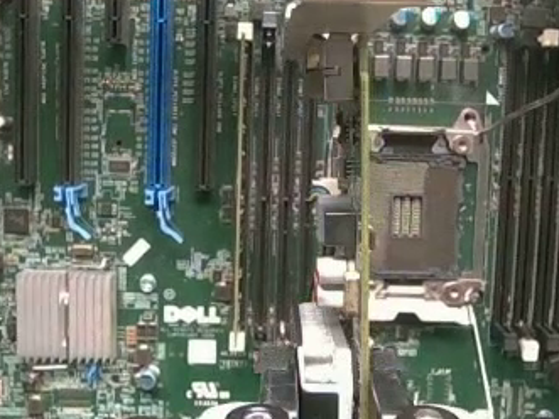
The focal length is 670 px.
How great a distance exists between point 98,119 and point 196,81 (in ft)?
0.161

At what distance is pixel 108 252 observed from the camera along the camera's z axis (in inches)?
12.30

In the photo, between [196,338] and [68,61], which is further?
[196,338]

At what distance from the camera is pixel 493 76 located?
306 mm

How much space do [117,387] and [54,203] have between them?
92 mm

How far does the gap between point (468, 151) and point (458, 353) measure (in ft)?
0.323

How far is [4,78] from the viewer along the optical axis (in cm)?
30.0

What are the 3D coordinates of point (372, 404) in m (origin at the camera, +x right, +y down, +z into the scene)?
(0.018, 0.037, 0.128)

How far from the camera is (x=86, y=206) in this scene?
310 mm

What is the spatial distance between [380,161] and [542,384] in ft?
0.448

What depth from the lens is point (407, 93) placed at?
1.003ft

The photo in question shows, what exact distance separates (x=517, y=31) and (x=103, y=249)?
21.8cm

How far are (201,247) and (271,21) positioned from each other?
0.355ft

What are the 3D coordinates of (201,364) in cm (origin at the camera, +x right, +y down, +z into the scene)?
(-3.7, 7.3, 32.1)

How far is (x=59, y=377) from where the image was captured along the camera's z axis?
31.9 centimetres

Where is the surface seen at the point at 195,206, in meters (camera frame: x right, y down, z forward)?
(-0.039, -0.002, 0.311)

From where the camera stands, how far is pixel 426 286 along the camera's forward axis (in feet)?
1.036

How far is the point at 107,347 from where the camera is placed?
1.020 ft

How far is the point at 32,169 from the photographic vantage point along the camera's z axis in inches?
11.90
